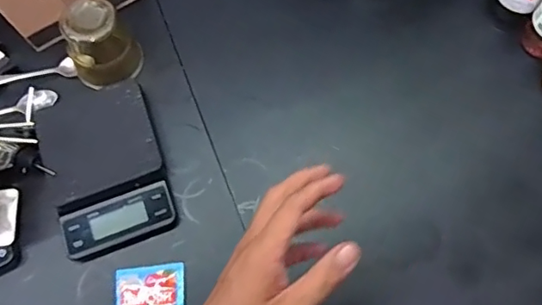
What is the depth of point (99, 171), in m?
0.652
